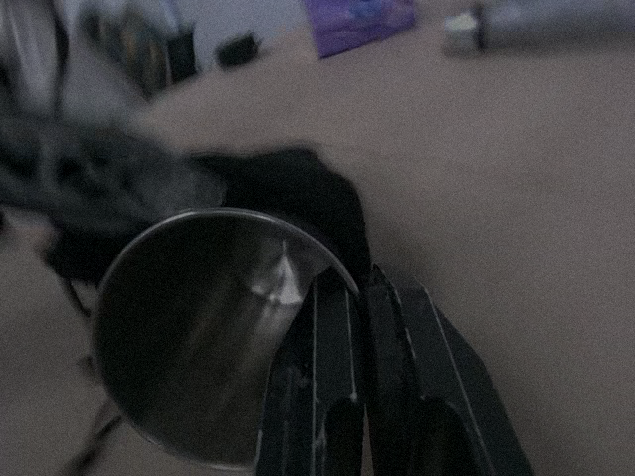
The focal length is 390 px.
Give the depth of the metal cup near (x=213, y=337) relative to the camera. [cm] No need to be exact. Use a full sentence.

The metal cup near (x=213, y=337) lies at roughly 12 cm from the camera.

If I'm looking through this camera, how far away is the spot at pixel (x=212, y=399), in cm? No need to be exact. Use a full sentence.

The z-distance from the camera to the spot at pixel (x=212, y=399) is 10 cm.

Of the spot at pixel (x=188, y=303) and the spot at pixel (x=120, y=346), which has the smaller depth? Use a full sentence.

Of the two, the spot at pixel (x=188, y=303) and the spot at pixel (x=120, y=346), the one nearest the camera is the spot at pixel (x=120, y=346).

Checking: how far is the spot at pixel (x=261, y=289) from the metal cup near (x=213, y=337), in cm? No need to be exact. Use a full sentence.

The estimated distance from the metal cup near (x=213, y=337) to the spot at pixel (x=261, y=289) is 3 cm.

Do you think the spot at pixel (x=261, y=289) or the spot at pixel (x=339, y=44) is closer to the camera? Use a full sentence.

Out of the spot at pixel (x=261, y=289) and the spot at pixel (x=339, y=44), closest to the camera is the spot at pixel (x=261, y=289).

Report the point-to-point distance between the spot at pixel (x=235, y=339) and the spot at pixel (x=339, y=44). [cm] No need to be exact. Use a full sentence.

The straight-line distance between the spot at pixel (x=235, y=339) and the spot at pixel (x=339, y=44) is 37 cm.

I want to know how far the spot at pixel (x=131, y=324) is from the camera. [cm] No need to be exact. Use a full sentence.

The z-distance from the camera to the spot at pixel (x=131, y=324) is 9 cm.

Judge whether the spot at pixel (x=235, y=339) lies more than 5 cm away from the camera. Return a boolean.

true

